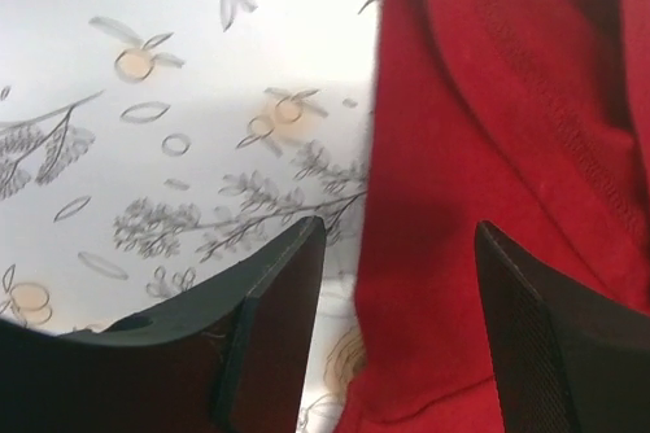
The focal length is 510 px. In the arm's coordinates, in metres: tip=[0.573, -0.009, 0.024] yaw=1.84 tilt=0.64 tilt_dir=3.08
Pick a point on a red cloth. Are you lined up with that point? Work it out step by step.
Red cloth: pixel (549, 108)
Spot straight below the gripper: (392, 225)
Gap right in the picture ≈ 0.045 m
Gap up in the picture ≈ 0.034 m
Picture right, in the arm's axes = (cos(yaw), sin(yaw)) = (cos(1.84), sin(1.84)) = (-0.266, 0.964)
Picture up, in the arm's axes = (-sin(yaw), cos(yaw)) = (-0.964, -0.266)
Move = gap right * picture right + gap up * picture up = 0.045 * (-0.266, 0.964) + 0.034 * (-0.964, -0.266) = (-0.045, 0.034) m
New position = tip + move = (0.573, -0.009) + (-0.045, 0.034) = (0.528, 0.025) m
Length of the move = sqrt((-0.045)^2 + 0.034^2) = 0.056 m
Lined up (within 0.02 m)? 0.056 >= 0.02, so no
